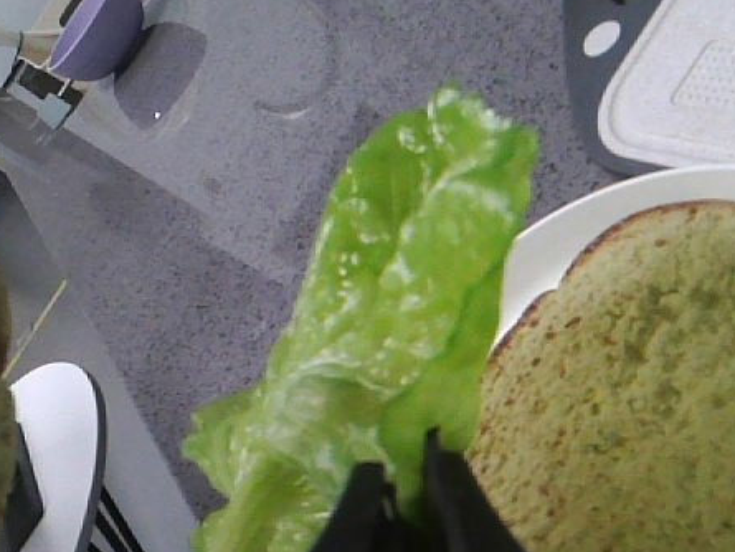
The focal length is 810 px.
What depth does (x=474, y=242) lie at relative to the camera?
0.424ft

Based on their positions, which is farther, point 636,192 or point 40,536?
point 40,536

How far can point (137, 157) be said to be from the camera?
68.3 centimetres

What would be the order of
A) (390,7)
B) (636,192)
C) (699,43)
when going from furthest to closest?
(390,7), (699,43), (636,192)

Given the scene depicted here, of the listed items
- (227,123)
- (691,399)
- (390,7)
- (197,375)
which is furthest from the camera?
(227,123)

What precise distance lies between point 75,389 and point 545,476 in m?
0.79

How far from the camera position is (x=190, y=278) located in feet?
1.59

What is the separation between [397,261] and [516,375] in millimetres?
100

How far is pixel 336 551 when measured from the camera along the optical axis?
8.7 centimetres

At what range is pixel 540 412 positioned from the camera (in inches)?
8.28

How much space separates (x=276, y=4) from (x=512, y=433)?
481 millimetres

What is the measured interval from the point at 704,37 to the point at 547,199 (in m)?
0.07

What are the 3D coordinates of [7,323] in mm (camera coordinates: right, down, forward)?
(-93, 12, 215)

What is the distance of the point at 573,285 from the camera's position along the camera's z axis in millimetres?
226

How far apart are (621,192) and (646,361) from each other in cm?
5.9

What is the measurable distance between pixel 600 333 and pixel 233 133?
1.275 feet

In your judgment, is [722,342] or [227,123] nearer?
[722,342]

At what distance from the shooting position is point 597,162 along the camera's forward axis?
0.901 feet

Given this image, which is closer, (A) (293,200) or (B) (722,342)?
(B) (722,342)

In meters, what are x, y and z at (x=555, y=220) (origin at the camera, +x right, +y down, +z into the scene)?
(0.058, -0.017, 0.248)

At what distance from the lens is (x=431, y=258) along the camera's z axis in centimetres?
13.2

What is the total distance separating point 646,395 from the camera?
190mm

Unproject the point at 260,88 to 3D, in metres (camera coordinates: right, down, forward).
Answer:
(-0.072, -0.126, 0.554)
